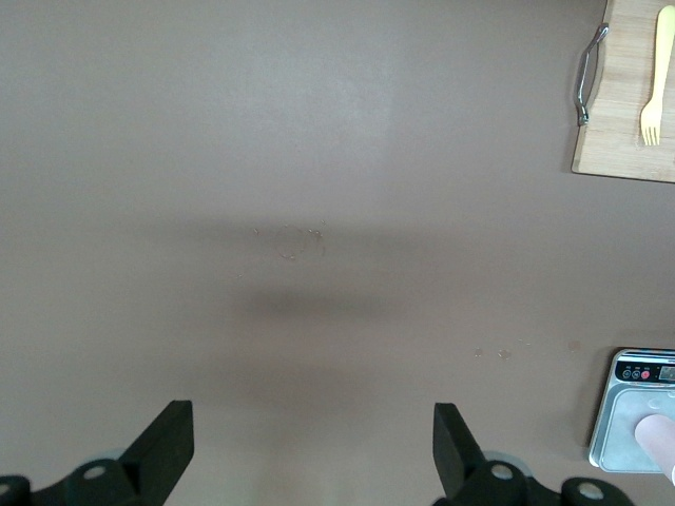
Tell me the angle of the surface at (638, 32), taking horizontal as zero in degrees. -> 4
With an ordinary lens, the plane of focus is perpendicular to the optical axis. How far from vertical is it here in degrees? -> 76
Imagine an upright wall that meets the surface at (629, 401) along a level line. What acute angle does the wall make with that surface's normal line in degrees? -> 6
